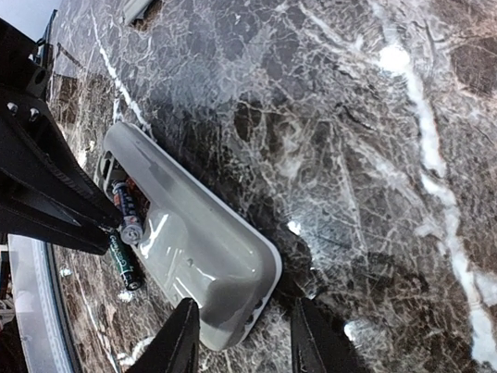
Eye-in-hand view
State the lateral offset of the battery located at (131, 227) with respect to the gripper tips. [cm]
left by 4.9
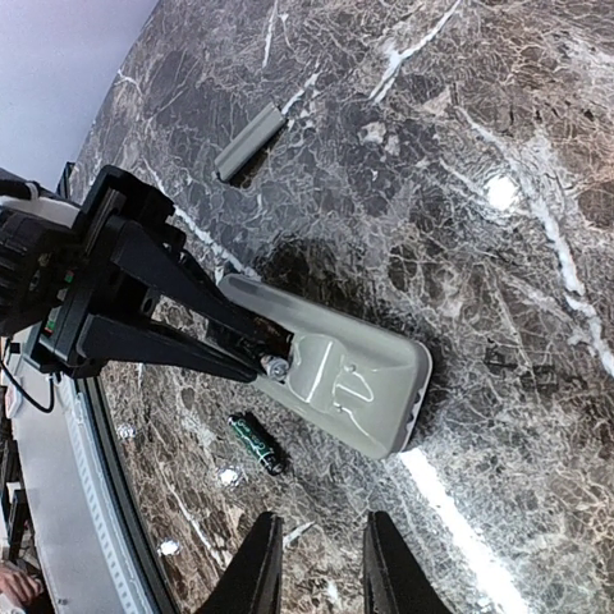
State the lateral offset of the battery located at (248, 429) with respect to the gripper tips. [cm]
left by 4.0
